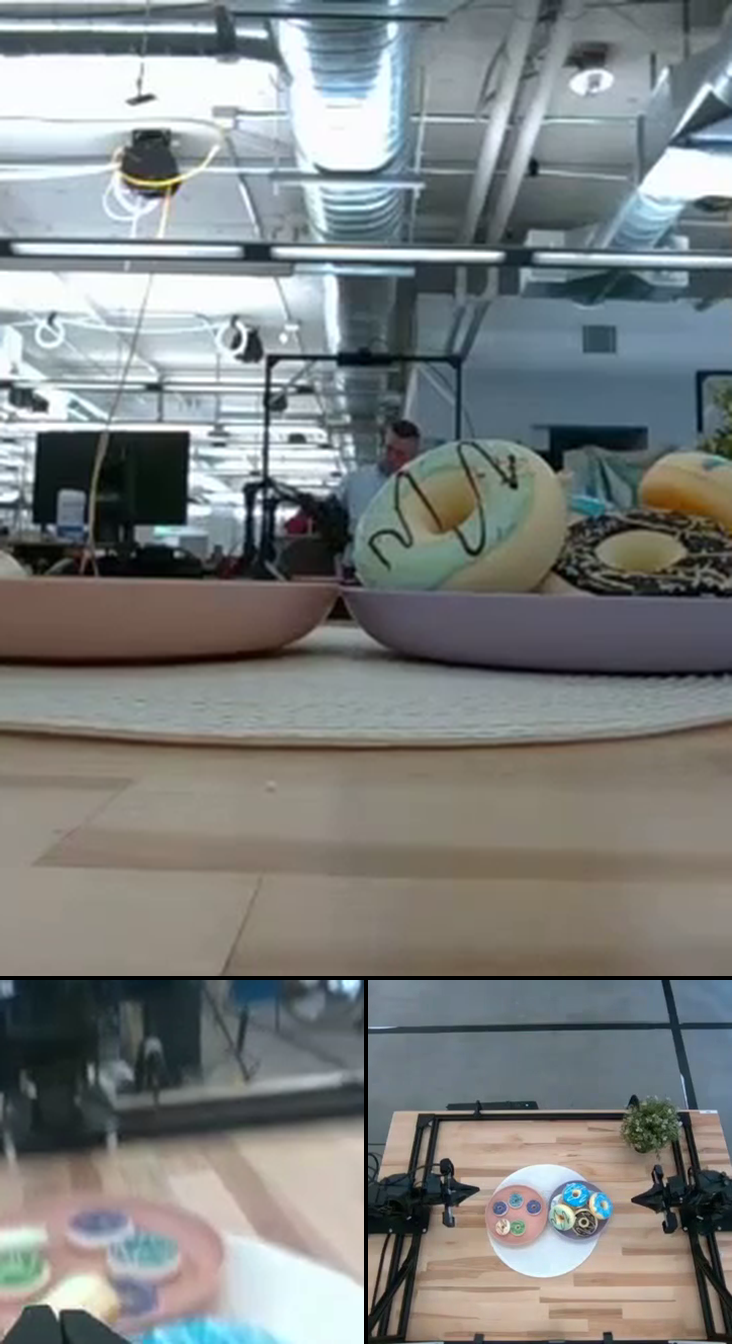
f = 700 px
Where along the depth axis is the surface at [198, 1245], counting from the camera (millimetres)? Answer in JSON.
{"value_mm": 487}

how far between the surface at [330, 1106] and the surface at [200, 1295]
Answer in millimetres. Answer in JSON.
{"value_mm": 433}

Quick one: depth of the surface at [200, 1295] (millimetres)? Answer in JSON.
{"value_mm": 412}

